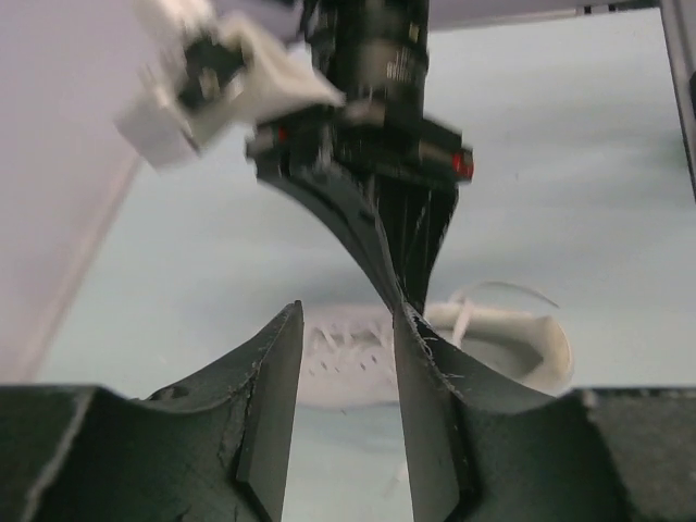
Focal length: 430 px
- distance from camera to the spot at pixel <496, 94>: 21.0 inches.
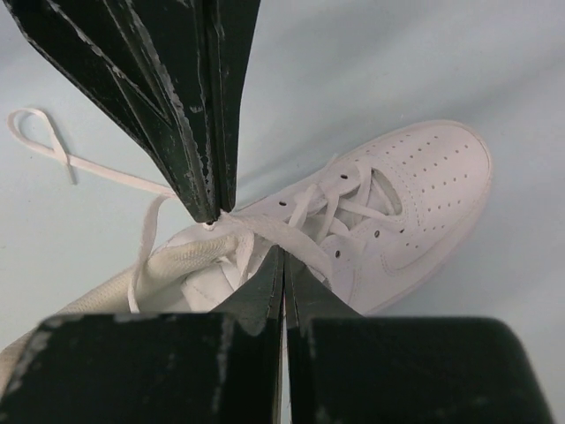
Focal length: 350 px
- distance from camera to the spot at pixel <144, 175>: 11.1 inches.
